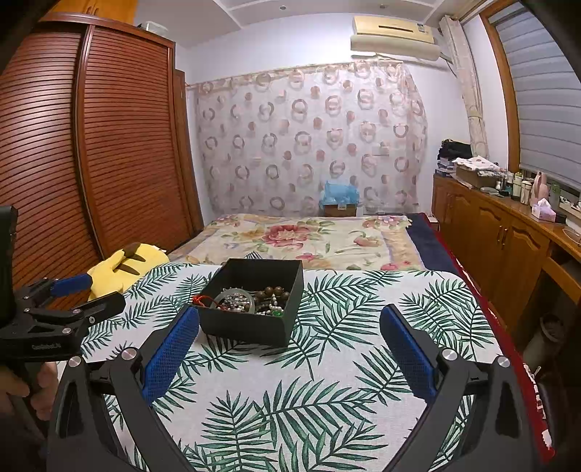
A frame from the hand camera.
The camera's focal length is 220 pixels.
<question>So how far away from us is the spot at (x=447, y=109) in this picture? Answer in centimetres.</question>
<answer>The distance between the lens and the spot at (x=447, y=109) is 146.7 cm.</answer>
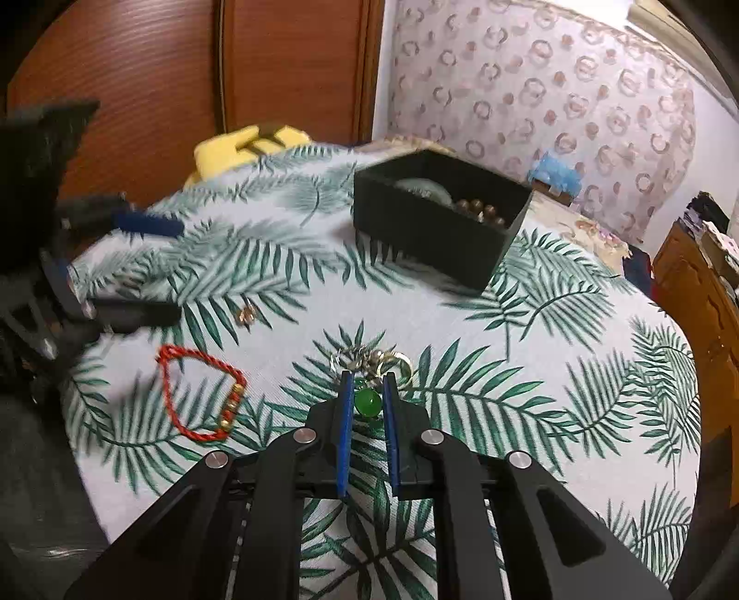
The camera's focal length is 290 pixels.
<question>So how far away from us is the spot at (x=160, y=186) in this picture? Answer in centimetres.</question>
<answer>The distance between the lens and the spot at (x=160, y=186) is 64.3 cm.</answer>
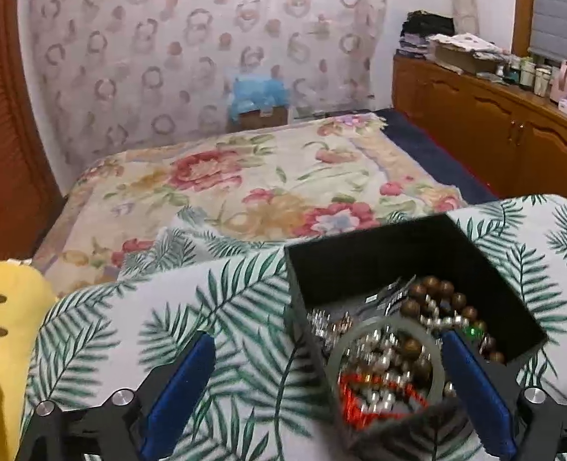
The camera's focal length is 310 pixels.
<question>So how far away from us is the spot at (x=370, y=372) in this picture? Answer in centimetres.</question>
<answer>The distance between the lens and the spot at (x=370, y=372) is 16.6 cm.</answer>
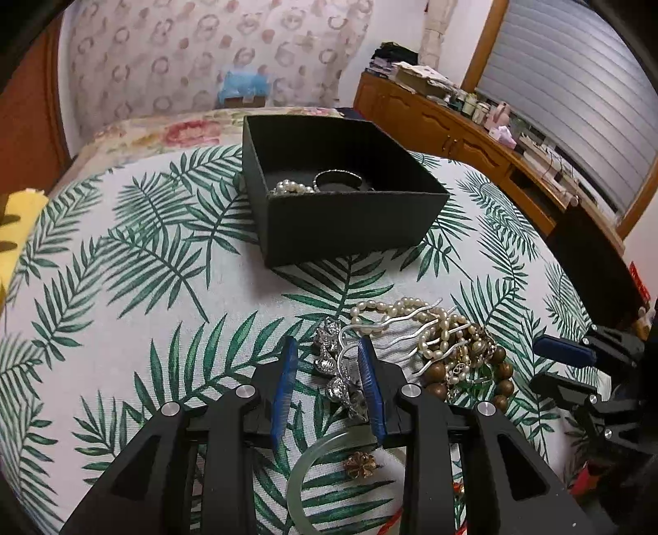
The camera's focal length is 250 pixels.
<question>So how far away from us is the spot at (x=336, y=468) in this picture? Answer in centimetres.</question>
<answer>The distance between the lens and the spot at (x=336, y=468) is 9.7 cm.</answer>
